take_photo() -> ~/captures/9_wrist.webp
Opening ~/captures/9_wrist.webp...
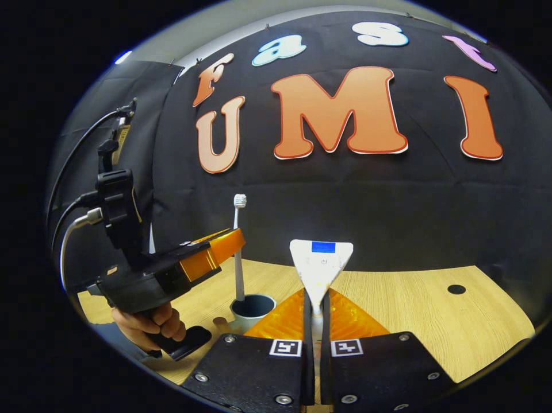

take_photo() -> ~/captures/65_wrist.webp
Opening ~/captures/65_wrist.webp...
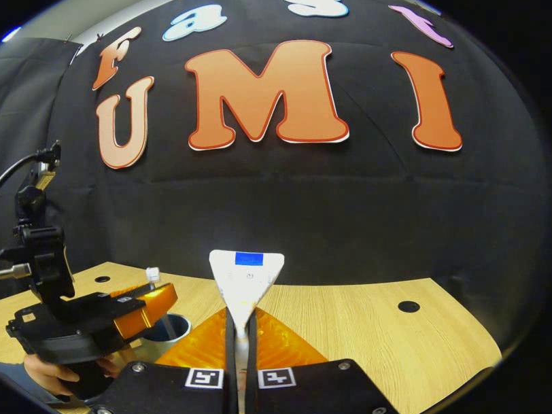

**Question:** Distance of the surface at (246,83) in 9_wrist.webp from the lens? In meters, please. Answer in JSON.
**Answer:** {"answer_m": 0.519}

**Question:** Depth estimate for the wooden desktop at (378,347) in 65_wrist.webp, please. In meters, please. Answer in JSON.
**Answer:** {"answer_m": 0.256}

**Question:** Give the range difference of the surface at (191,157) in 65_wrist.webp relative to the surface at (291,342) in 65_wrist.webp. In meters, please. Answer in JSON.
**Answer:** {"answer_m": 0.378}

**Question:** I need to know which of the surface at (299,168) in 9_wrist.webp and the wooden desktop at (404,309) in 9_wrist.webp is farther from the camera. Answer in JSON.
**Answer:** {"answer": "surface at (299,168) in 9_wrist.webp"}

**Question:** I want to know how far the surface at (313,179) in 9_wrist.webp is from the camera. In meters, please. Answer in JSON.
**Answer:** {"answer_m": 0.471}

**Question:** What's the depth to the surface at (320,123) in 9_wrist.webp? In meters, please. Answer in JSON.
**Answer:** {"answer_m": 0.418}

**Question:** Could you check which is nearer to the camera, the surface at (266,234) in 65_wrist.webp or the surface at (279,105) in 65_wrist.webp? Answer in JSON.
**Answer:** {"answer": "surface at (279,105) in 65_wrist.webp"}

